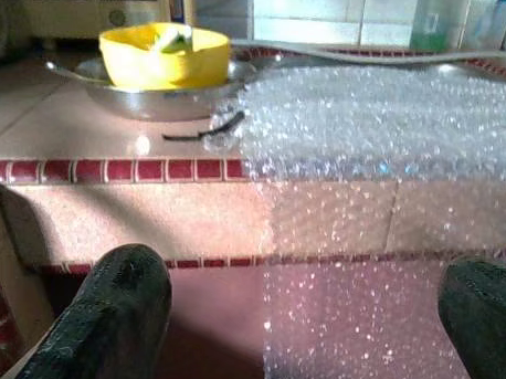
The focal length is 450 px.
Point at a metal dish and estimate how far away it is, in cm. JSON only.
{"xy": [166, 105], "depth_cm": 35.3}
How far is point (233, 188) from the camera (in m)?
0.30
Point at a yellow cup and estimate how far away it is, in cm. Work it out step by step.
Location: (137, 67)
Edges: (103, 56), (230, 56)
Size in pixels = 230 - 103 = 127 px
True size ~ 10.1 cm
Distance from the camera = focal length * true size / size in pixels = 450 * 10.1 / 127 = 35.8 cm
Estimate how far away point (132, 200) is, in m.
0.30
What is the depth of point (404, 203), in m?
0.32
